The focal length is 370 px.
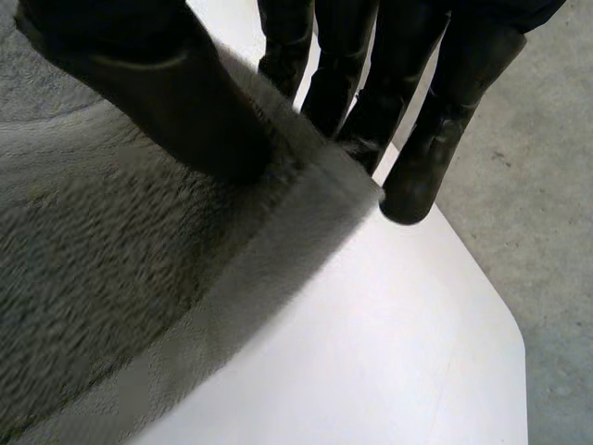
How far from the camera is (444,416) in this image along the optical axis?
27.0 centimetres

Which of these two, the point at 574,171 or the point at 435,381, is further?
the point at 574,171

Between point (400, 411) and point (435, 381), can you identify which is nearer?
point (400, 411)

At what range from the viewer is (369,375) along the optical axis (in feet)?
0.764

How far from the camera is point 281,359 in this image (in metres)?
0.192

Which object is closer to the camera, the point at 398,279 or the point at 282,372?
the point at 282,372

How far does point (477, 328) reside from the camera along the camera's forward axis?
15.93 inches

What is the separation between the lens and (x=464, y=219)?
1.762 feet

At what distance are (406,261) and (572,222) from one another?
27.9 centimetres

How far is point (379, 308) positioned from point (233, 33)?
293 millimetres

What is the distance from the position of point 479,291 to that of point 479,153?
0.620 ft

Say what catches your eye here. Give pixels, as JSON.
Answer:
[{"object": "towel", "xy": [112, 279]}]

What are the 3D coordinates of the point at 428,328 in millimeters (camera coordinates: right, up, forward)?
(119, -96, 319)

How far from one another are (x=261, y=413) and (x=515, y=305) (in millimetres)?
501

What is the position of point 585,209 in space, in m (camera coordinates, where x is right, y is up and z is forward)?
(0.371, 0.013, 0.459)

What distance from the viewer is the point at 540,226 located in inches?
19.27

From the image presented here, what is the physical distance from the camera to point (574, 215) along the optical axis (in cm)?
46.7

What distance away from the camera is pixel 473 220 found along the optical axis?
53.1cm
